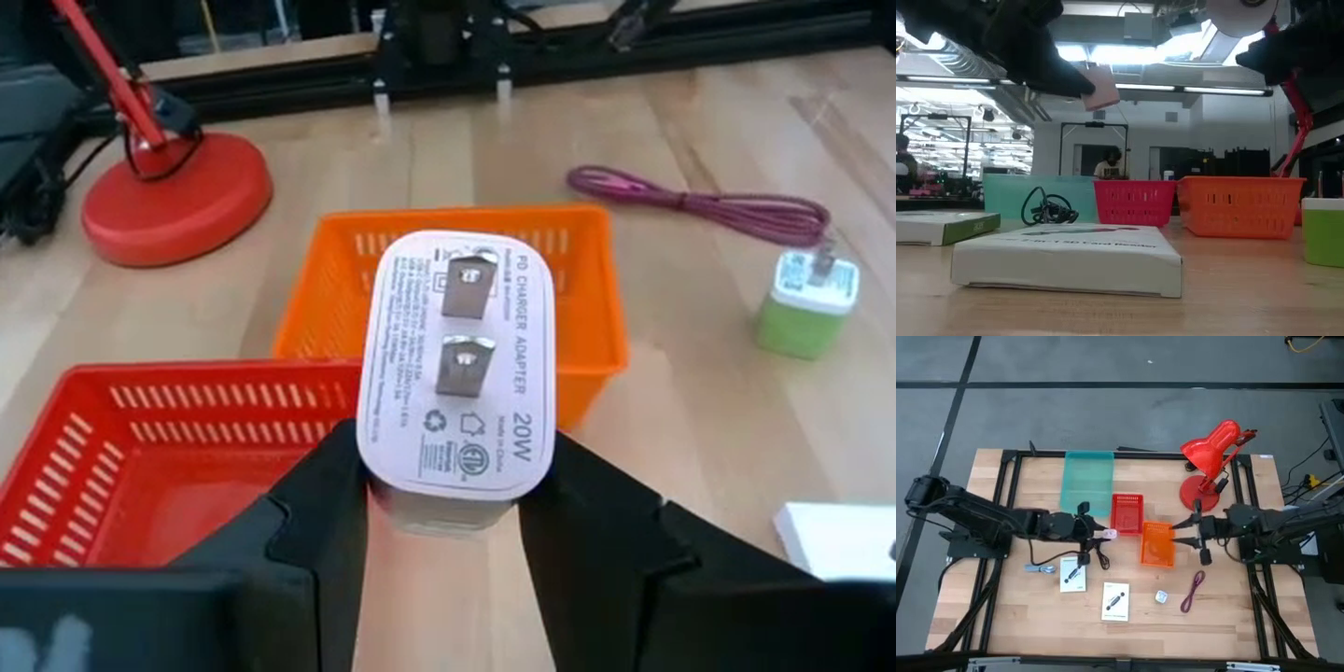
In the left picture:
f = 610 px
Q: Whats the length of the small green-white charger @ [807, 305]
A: 0.058 meters
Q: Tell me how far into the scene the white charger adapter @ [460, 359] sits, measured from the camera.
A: 0.084 meters
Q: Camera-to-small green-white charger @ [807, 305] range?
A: 0.274 meters
